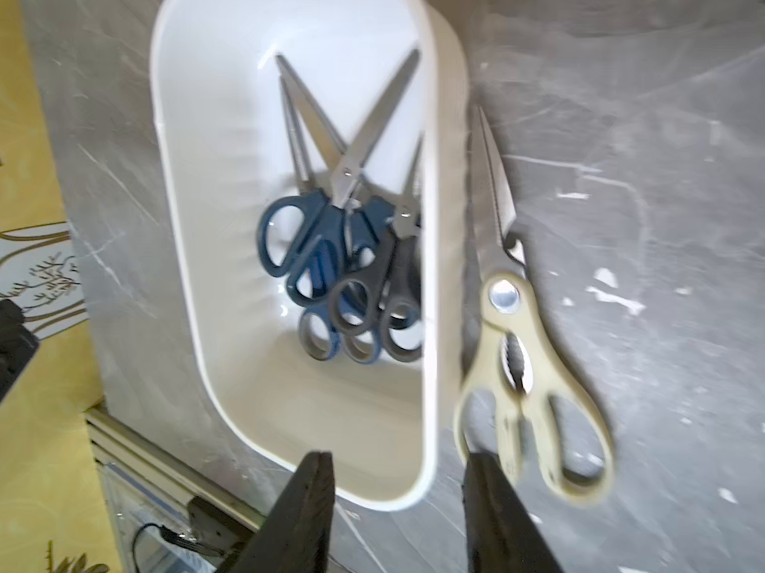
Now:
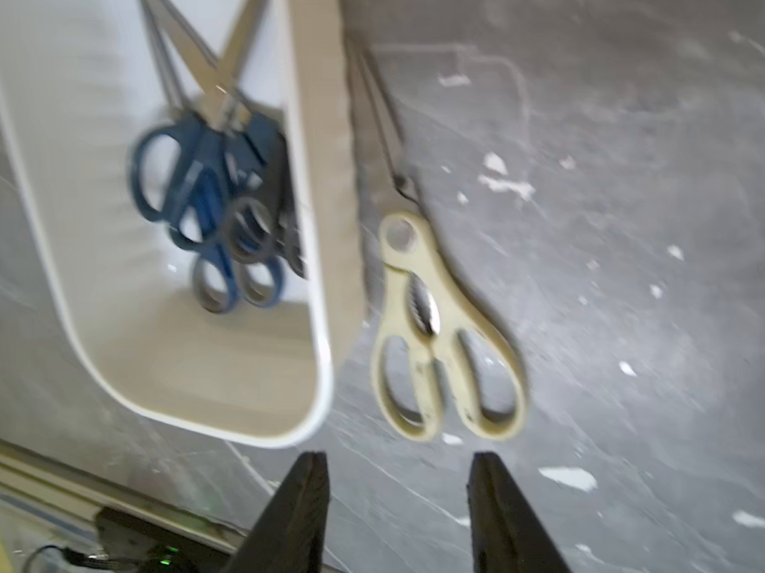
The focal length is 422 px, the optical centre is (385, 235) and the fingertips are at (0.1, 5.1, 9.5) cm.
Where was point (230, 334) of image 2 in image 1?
[329, 380]
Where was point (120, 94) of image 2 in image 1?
[256, 162]
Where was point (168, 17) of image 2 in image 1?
[304, 102]
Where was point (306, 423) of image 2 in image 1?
[413, 492]
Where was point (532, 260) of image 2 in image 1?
[634, 371]
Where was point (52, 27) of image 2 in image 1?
[211, 105]
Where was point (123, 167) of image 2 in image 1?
[254, 226]
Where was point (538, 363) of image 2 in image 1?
[632, 466]
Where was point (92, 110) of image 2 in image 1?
[234, 177]
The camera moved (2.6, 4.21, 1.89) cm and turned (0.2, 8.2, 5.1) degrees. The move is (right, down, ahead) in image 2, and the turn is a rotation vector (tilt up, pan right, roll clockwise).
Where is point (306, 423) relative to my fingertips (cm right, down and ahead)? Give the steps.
Match in image 1: (413, 492)
Lens distortion: small, but non-square pixels can throw off triangulation
Estimated depth ≈ 18.9 cm
Right of the camera ≈ -3.6 cm
Down from the camera ≈ 7.9 cm
From the fingertips = (right, down, depth) - fingertips = (-3.6, 7.9, 18.9) - (0.1, 5.1, 9.5) = (-3.7, 2.8, 9.4) cm
Between the fingers? no
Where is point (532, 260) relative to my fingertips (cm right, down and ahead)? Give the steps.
Match in image 1: (634, 371)
Lens distortion: small, but non-square pixels can throw off triangulation
Estimated depth ≈ 20.0 cm
Right of the camera = (x - centre x) * depth / focal length = (532 - 385) * 20.0 / 422 = 7.0 cm
Down from the camera = (y - centre y) * depth / focal length = (260 - 235) * 20.0 / 422 = 1.2 cm
From the fingertips = (right, down, depth) - fingertips = (7.0, 1.2, 20.0) - (0.1, 5.1, 9.5) = (6.9, -3.9, 10.5) cm
Between the fingers? no
